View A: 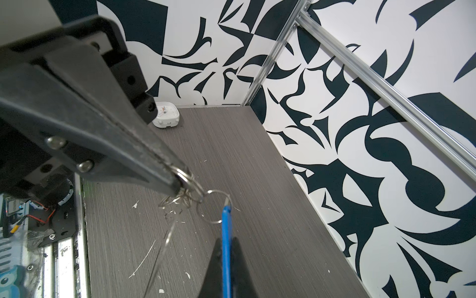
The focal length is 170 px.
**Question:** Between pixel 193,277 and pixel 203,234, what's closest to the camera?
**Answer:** The nearer to the camera, of pixel 193,277 and pixel 203,234, is pixel 193,277.

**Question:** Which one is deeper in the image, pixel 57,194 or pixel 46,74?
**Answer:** When pixel 46,74 and pixel 57,194 are compared by camera distance, the farther is pixel 57,194.

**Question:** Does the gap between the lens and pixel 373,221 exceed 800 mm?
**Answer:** No.

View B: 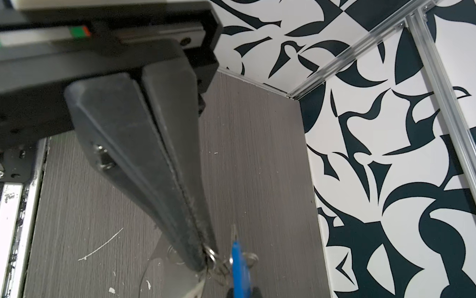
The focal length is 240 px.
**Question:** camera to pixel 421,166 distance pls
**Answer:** The z-distance from the camera to pixel 421,166 is 584 mm.

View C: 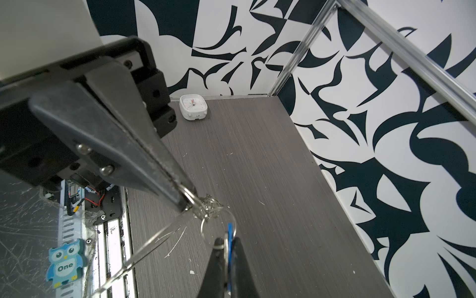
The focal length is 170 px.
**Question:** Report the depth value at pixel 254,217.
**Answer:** The depth of pixel 254,217 is 512 mm.

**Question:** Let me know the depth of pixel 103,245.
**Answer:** In camera coordinates, pixel 103,245 has a depth of 369 mm.

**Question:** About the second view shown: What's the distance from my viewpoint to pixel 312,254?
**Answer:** Looking through the camera, pixel 312,254 is about 702 mm away.

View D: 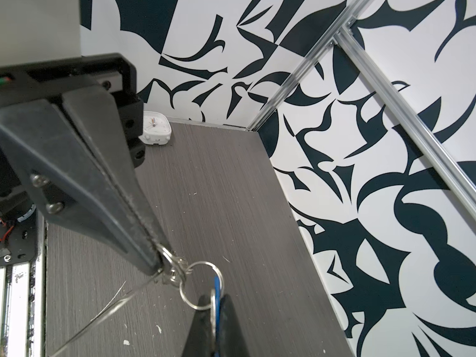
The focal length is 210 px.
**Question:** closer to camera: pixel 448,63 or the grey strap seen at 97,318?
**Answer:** Of pixel 448,63 and the grey strap seen at 97,318, the lower depth value goes to the grey strap seen at 97,318.

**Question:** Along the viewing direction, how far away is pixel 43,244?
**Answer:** From the lens, pixel 43,244 is about 348 mm away.

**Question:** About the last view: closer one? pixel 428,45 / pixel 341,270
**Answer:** Between pixel 428,45 and pixel 341,270, the one more in the foreground is pixel 428,45.

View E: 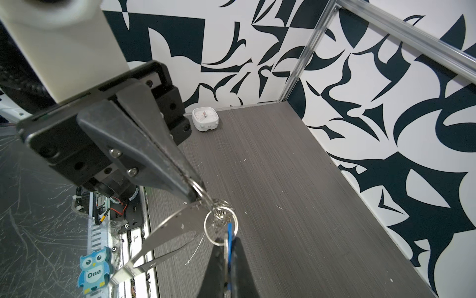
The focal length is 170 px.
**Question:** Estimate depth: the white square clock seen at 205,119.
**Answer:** In camera coordinates, the white square clock seen at 205,119 has a depth of 618 mm.

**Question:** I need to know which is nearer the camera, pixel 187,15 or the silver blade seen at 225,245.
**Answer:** Of pixel 187,15 and the silver blade seen at 225,245, the camera is closer to the silver blade seen at 225,245.

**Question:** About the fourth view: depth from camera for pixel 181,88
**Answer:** Pixel 181,88 sits 670 mm from the camera.

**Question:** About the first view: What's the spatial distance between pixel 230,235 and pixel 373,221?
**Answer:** Between pixel 230,235 and pixel 373,221, the distance is 697 mm.

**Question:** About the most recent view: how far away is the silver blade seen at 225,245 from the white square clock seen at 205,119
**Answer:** The silver blade seen at 225,245 lies at a distance from the white square clock seen at 205,119 of about 561 mm.

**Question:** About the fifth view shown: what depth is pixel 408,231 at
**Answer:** The distance between the lens and pixel 408,231 is 537 mm.

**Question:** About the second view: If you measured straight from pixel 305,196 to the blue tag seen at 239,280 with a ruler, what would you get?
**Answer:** Measured point to point, pixel 305,196 and the blue tag seen at 239,280 are 735 mm apart.

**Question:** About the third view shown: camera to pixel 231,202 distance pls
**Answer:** The estimated depth of pixel 231,202 from the camera is 513 mm.

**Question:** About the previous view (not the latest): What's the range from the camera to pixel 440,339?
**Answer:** The photo places pixel 440,339 at a depth of 542 mm.

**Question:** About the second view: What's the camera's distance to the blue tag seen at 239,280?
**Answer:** The blue tag seen at 239,280 lies at roughly 76 mm from the camera.

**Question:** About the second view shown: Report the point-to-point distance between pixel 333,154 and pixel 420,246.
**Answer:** Pixel 420,246 lies at a distance from pixel 333,154 of about 339 mm.

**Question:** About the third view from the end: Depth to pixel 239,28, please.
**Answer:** The distance from the camera to pixel 239,28 comes out to 566 mm.

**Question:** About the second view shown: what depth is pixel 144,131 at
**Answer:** The distance from the camera to pixel 144,131 is 88 mm.

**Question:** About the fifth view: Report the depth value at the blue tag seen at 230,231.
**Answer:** The camera is separated from the blue tag seen at 230,231 by 90 mm.

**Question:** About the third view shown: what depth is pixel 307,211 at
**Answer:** Pixel 307,211 lies at roughly 586 mm from the camera.

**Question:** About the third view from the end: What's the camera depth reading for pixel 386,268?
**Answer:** Pixel 386,268 sits 573 mm from the camera.

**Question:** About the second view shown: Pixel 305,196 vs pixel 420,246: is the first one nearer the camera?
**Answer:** No.

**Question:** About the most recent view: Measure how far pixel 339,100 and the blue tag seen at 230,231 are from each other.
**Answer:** Going straight from pixel 339,100 to the blue tag seen at 230,231 covers 761 mm.

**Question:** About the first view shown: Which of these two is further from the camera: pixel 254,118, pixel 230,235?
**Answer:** Comparing pixel 254,118 with pixel 230,235, the object at greater depth is pixel 254,118.

